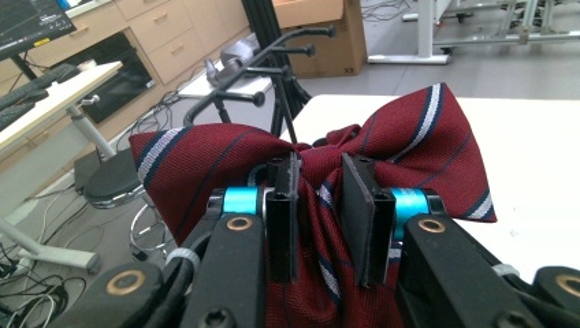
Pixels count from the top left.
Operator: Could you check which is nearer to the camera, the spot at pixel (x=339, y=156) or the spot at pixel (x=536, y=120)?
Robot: spot at pixel (x=339, y=156)
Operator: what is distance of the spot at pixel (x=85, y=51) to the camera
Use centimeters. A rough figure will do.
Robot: 209
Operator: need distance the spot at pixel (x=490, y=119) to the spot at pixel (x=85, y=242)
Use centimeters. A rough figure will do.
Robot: 174
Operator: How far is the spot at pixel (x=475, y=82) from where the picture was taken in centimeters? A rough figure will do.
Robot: 155
